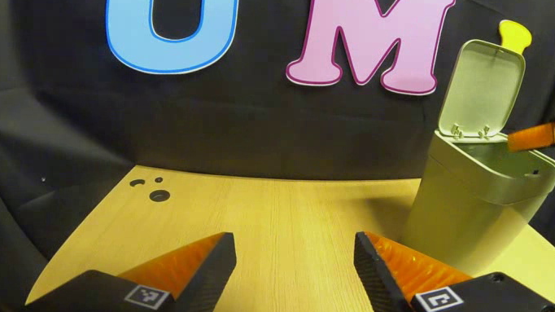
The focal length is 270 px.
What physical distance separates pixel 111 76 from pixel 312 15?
1.522 ft

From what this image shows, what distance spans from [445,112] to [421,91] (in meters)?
0.16

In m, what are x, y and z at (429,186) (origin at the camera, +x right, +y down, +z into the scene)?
(0.272, 0.071, 0.414)

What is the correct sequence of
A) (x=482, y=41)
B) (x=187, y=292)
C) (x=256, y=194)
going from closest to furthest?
(x=187, y=292) → (x=482, y=41) → (x=256, y=194)

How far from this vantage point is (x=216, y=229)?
53.6 centimetres

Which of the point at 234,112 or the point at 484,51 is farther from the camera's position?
the point at 234,112

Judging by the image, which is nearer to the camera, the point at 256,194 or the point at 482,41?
the point at 482,41

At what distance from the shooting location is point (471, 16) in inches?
16.17

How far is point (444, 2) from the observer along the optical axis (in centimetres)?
39.8

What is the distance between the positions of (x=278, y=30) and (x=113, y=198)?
60.4cm

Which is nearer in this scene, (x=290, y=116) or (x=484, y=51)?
(x=484, y=51)

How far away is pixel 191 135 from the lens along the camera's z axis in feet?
1.96

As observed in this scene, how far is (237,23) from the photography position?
1.425 feet

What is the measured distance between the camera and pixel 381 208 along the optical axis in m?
0.62

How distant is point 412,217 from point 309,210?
242 mm

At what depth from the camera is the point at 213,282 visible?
0.12 meters

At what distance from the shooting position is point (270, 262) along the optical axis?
1.503 feet

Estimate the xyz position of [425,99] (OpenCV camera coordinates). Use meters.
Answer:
(0.354, -0.144, 0.538)

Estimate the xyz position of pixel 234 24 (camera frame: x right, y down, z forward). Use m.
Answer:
(-0.086, -0.281, 0.432)

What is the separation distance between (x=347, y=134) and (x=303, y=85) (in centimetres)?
17.5

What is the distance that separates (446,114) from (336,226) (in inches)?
13.91

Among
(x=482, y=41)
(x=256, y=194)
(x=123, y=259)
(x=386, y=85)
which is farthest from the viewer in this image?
(x=256, y=194)

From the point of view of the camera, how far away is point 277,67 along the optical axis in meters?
0.49
